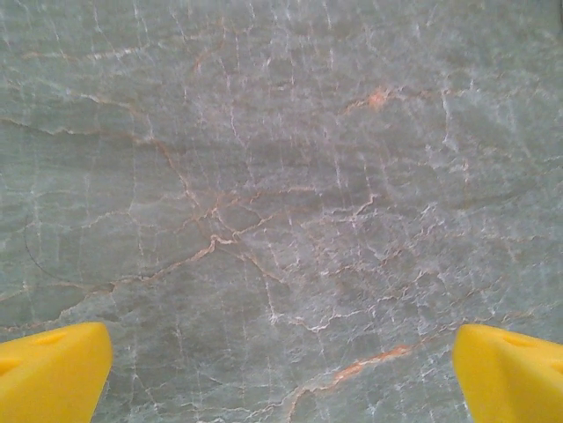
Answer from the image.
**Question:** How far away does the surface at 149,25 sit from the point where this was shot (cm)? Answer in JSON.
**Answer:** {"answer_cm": 20.1}

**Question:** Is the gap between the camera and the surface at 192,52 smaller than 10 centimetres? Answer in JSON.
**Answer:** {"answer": false}

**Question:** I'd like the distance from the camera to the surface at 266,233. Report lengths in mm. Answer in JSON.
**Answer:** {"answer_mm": 198}

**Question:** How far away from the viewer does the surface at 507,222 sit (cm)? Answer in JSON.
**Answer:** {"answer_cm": 25.8}

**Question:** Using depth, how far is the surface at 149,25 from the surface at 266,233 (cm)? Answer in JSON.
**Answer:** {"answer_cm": 14.0}

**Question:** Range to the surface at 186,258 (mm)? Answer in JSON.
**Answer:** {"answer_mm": 181}

